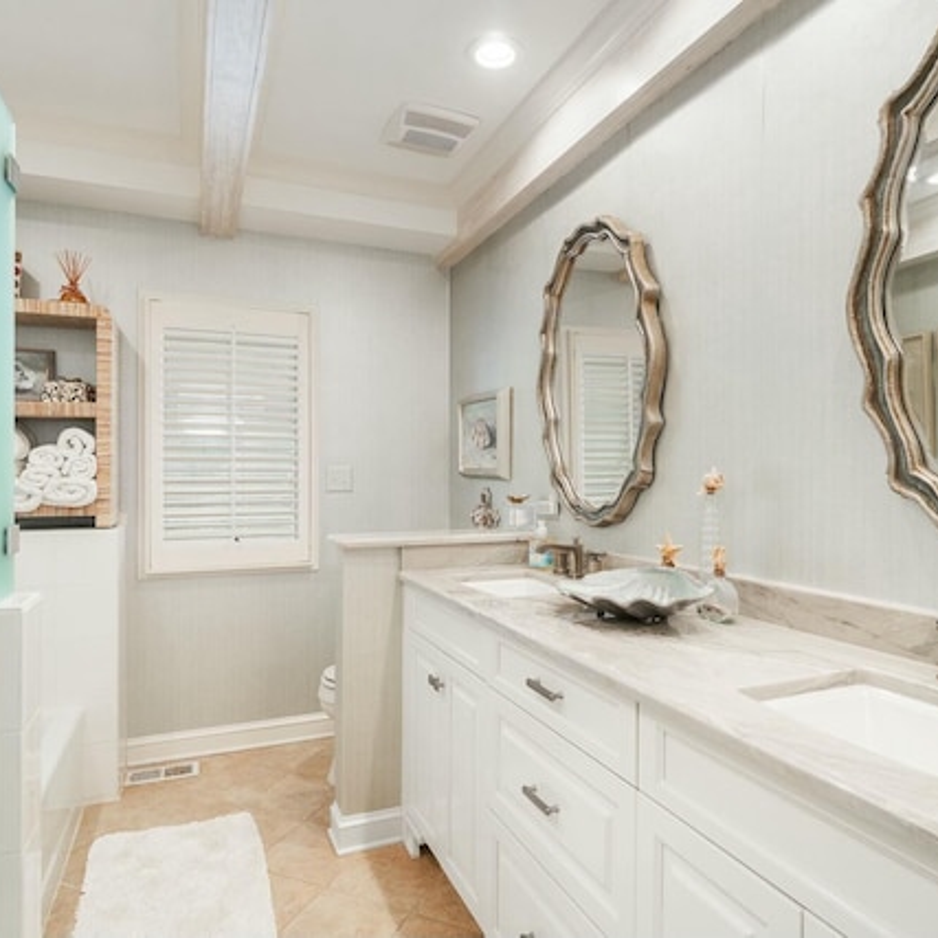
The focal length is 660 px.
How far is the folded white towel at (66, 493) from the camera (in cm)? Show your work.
Edge pixels: (43, 492), (97, 494)
Real size ≈ 21.9 cm
Size in pixels = √((97 - 43)² + (494 - 492)²) = 54 px
Depth = focal length · real size / size in pixels = 660 · 21.9 / 54 = 267.7 cm
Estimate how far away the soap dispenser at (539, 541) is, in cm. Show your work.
Edge pixels: (536, 514), (542, 568)
Real size ≈ 20.0 cm
Size in pixels = √((542 - 536)² + (568 - 514)²) = 54 px
Depth = focal length · real size / size in pixels = 660 · 20.0 / 54 = 244.4 cm
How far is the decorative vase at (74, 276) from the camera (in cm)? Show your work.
Edge pixels: (71, 250), (72, 302)
Real size ≈ 23.4 cm
Size in pixels = √((72 - 71)² + (302 - 250)²) = 52 px
Depth = focal length · real size / size in pixels = 660 · 23.4 / 52 = 297.0 cm
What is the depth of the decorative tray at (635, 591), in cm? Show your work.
Edge pixels: (558, 589), (713, 589)
Real size ≈ 36.3 cm
Size in pixels = 713 - 558 = 155 px
Depth = focal length · real size / size in pixels = 660 · 36.3 / 155 = 154.6 cm
